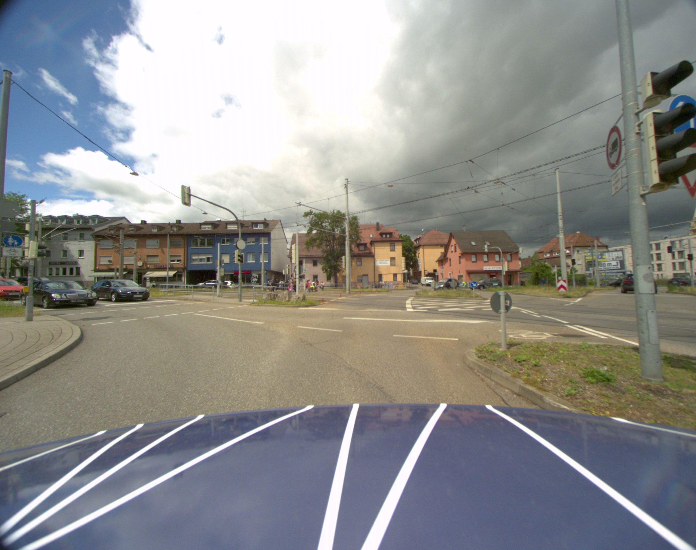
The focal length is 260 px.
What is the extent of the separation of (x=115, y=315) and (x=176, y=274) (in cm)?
4358

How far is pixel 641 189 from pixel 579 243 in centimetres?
8889

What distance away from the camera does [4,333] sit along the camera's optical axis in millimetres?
7748

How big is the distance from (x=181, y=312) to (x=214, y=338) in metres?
7.15

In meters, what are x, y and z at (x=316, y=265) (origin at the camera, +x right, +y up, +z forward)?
(-5.38, 1.67, 45.40)

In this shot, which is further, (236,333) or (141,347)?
(236,333)

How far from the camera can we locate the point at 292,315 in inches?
442

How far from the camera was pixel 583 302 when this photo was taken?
14.9 meters

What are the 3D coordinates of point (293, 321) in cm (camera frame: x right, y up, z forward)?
(-202, -174, 985)

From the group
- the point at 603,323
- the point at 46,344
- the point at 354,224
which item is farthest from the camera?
the point at 354,224

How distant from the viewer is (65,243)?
45.9 metres

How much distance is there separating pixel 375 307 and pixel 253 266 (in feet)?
119

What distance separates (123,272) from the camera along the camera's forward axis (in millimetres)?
42390

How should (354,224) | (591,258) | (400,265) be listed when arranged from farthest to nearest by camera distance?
1. (591,258)
2. (400,265)
3. (354,224)

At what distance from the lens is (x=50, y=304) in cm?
1337

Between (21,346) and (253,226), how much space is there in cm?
4307

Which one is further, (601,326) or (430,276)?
(430,276)

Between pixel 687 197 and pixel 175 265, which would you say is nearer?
pixel 687 197

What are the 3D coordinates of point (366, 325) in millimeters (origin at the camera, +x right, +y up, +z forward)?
(673, -1755, 8997)

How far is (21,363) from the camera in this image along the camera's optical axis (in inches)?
201

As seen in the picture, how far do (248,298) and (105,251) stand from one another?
43.8m

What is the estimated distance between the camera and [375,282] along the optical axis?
148 feet

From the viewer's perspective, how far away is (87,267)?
45.7m
